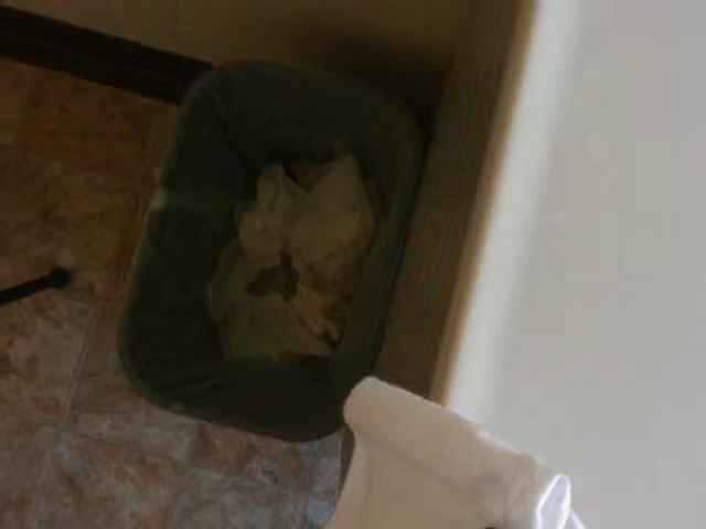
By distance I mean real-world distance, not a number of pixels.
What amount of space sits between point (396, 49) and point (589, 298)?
1.857 feet

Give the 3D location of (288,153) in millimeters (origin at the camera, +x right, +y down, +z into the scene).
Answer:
(-100, -157, 896)

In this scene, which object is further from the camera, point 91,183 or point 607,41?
point 91,183

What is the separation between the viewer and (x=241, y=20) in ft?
2.628

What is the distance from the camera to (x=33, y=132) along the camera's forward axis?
3.559ft

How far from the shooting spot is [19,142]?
1084 millimetres

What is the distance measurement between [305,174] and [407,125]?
25.4 centimetres

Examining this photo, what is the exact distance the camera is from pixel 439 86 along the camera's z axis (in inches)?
30.89

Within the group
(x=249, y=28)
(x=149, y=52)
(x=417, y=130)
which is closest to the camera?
(x=417, y=130)

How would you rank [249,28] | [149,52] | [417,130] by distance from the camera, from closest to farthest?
1. [417,130]
2. [249,28]
3. [149,52]

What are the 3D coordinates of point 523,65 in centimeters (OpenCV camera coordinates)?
(5.8, -7.4, 24.0)

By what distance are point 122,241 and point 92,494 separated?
39.7cm

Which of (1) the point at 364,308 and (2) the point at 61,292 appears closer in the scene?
(1) the point at 364,308

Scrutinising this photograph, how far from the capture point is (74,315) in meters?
1.059

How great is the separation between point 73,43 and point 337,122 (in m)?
0.566

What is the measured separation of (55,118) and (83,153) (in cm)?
7.5

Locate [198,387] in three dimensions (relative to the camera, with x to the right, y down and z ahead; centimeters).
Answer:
(-17.7, 12.7, 71.4)

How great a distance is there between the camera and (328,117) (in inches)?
29.32

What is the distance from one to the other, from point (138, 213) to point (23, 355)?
0.937ft

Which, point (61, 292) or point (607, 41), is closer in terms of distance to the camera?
point (607, 41)

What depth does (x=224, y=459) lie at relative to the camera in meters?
1.044

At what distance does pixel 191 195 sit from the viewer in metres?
0.739

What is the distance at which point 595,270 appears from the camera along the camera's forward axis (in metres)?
0.238
